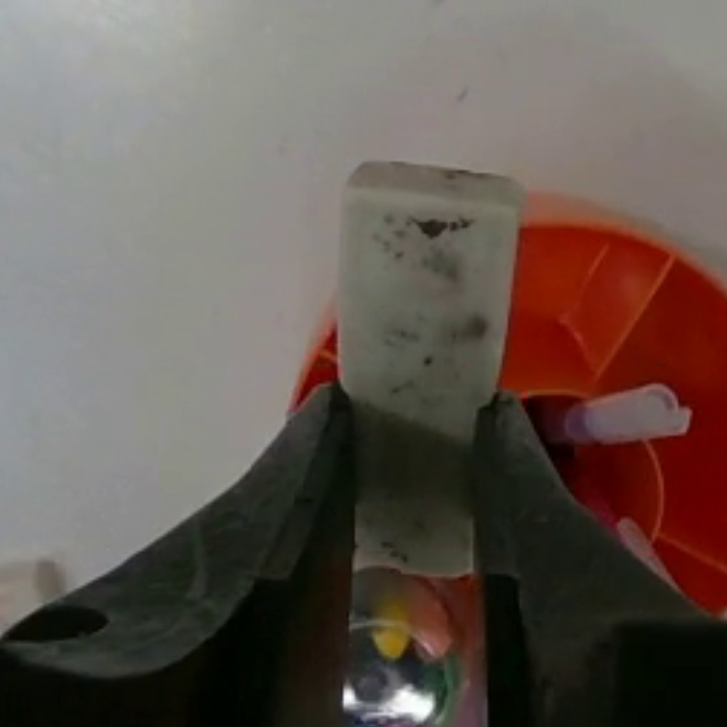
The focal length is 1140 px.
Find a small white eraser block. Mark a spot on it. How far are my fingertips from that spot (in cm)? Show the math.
Where the fingertips would meet: at (416, 411), depth ≈ 14.9 cm
Small white eraser block: at (431, 275), depth ≈ 13.3 cm
Ahead = object depth - fingertip depth = 13.3 - 14.9 = -1.6 cm
Right of the fingertips ≈ 0.2 cm
Down from the fingertips ≈ -1.8 cm
Straight-line distance = sqrt(ahead^2 + right^2 + down^2) = sqrt((-1.6)^2 + 0.2^2 + (-1.8)^2) = 2.4 cm
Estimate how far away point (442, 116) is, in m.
0.40
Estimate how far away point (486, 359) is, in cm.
13.7
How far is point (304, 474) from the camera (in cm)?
11.0
